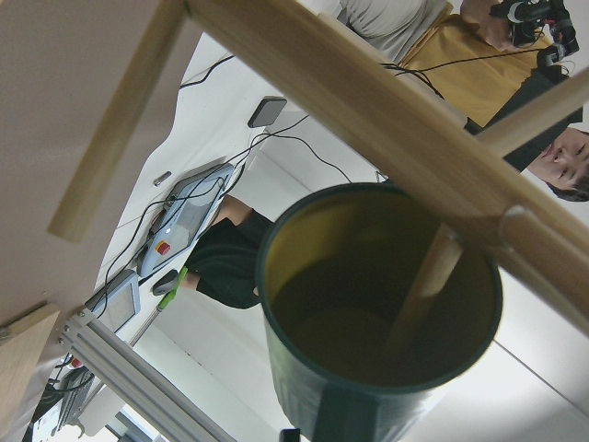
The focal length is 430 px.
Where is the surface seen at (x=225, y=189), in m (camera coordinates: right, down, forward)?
(-0.196, -0.097, 1.215)

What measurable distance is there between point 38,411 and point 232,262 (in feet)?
3.007

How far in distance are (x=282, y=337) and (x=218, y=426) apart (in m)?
0.534

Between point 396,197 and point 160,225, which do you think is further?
point 160,225

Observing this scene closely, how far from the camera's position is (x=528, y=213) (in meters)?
0.115

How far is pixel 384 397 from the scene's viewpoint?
0.113 metres

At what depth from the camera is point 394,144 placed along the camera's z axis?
12.1cm

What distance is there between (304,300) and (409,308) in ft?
0.164

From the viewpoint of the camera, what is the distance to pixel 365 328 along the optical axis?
0.197 metres

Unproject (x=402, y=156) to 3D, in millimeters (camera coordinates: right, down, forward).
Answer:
(31, -19, 122)

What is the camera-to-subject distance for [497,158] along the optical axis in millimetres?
121

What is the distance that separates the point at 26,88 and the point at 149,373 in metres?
0.431

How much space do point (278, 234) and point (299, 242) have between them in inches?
0.69

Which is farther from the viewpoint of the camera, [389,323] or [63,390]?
[63,390]

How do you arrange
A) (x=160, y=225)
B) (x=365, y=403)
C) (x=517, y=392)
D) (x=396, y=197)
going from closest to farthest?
(x=365, y=403)
(x=396, y=197)
(x=160, y=225)
(x=517, y=392)

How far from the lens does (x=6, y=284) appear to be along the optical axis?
1.333 feet

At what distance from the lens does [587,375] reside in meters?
2.337

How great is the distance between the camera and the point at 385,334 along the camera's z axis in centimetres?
19.5

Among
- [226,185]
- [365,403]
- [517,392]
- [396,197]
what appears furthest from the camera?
[517,392]

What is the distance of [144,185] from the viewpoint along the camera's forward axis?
0.774m

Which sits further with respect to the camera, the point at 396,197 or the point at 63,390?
the point at 63,390

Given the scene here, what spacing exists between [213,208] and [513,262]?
1.064 metres

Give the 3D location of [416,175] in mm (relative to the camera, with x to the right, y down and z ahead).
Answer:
(35, -14, 122)
